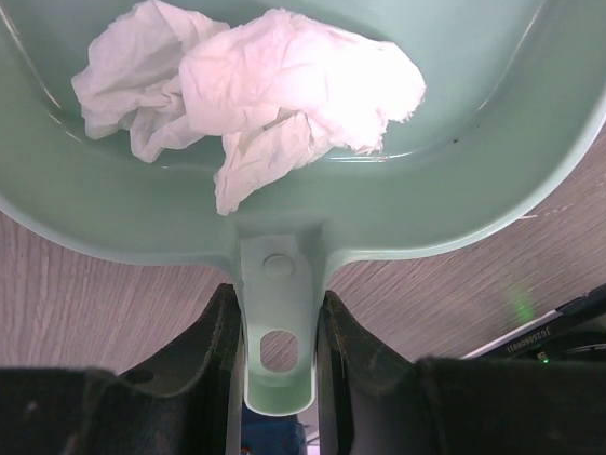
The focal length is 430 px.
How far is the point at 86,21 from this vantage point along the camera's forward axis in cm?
9.8

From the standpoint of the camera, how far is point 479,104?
12.2 cm

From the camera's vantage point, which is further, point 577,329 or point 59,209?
point 577,329

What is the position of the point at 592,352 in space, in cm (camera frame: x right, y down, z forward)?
(17.7, 7.7, 25.9)

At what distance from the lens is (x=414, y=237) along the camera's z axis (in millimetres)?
112

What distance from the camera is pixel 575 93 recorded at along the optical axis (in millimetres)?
97

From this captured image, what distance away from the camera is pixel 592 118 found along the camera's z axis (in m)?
0.092

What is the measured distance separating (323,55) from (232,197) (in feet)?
0.137

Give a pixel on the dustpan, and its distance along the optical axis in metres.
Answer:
[463, 197], 0.116 metres

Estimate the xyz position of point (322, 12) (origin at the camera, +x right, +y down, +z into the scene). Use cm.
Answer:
(0.5, -5.1, 10.3)

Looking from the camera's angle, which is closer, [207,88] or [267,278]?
[207,88]

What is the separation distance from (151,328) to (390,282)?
127 mm

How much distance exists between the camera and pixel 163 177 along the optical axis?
124 millimetres

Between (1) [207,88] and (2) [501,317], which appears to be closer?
(1) [207,88]

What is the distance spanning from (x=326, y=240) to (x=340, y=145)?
0.085 feet

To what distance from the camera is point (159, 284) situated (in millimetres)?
189

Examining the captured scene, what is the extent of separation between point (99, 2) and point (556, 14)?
106 mm

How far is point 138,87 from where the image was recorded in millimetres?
106
